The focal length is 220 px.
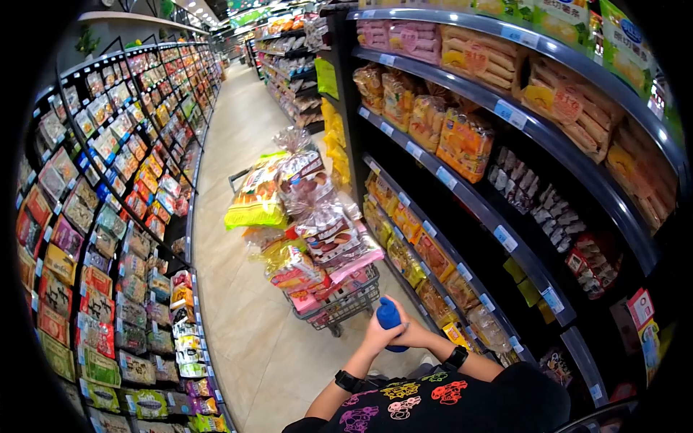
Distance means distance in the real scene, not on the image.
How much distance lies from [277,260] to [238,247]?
1528 millimetres

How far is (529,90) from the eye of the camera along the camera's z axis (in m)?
0.286

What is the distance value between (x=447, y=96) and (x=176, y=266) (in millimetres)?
2422

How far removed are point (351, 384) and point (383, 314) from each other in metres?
0.165

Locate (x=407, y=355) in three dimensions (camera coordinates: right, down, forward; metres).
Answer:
(0.341, 0.908, 1.209)

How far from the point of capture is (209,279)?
5.369 feet

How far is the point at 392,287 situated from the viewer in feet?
4.955

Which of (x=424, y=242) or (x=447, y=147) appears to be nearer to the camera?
(x=447, y=147)

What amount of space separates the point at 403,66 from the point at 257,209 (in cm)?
64.2

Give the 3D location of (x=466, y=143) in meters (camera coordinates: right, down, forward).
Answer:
(0.313, -0.203, 0.541)

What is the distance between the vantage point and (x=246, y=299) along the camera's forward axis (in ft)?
5.104

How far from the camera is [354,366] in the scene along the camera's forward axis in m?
0.377

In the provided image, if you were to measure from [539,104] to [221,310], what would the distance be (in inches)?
84.26

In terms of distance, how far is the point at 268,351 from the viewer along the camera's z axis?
130.7 centimetres

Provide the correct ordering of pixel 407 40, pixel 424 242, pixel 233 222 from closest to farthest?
1. pixel 407 40
2. pixel 233 222
3. pixel 424 242

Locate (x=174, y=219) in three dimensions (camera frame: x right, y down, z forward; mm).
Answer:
(-2036, 36, 1915)

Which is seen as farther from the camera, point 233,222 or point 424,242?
point 424,242

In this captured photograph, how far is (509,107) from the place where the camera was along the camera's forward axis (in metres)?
0.335

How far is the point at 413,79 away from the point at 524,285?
0.857 metres

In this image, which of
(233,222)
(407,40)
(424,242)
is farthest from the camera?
(424,242)

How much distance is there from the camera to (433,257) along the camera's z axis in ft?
3.337

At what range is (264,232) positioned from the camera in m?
0.790
